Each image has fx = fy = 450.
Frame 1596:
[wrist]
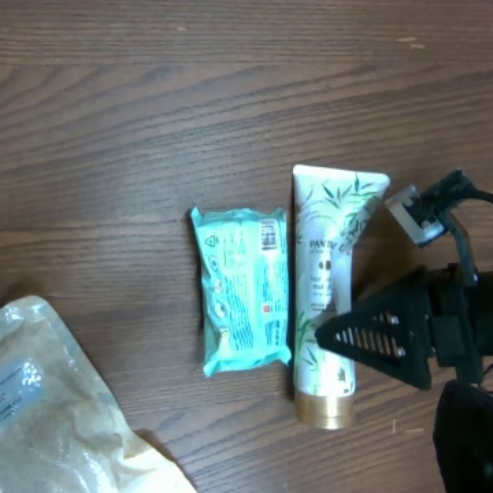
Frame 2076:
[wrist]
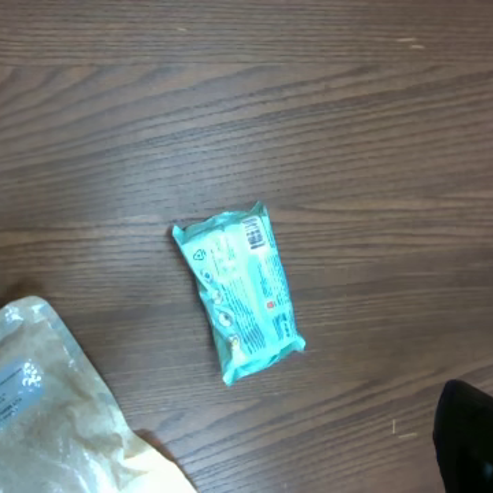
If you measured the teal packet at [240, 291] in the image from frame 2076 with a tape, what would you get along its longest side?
Roughly 12.9 centimeters.
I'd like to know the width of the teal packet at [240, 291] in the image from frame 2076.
Roughly 7.2 centimeters.
